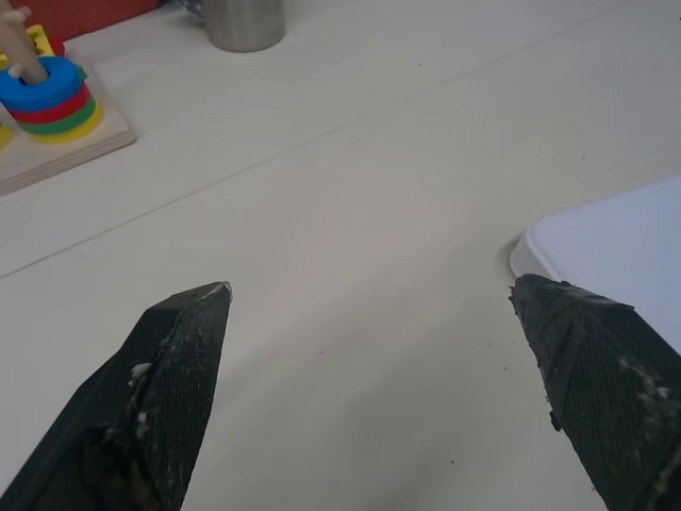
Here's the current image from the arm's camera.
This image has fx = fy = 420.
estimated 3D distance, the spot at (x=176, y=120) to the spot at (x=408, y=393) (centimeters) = 25.4
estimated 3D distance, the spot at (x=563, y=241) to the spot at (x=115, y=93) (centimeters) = 33.6
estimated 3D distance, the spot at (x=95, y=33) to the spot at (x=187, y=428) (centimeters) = 43.8
